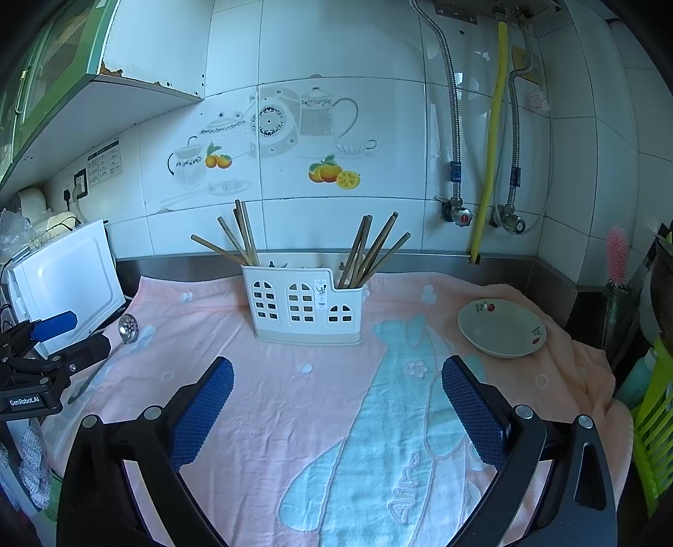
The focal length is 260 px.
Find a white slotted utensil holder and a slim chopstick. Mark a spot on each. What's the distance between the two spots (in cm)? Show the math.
White slotted utensil holder: at (295, 304), depth ≈ 40.5 cm
Slim chopstick: at (374, 268), depth ≈ 36.6 cm
Gap across the image ≈ 13.1 cm
Depth gap = 40.5 − 36.6 = 3.9 cm
Distance = √(gap across the image² + depth gap²) = √(13.1² + 3.9²) = 13.7 cm
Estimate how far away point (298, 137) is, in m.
0.435
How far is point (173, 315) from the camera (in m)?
0.499
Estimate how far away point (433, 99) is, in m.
0.381
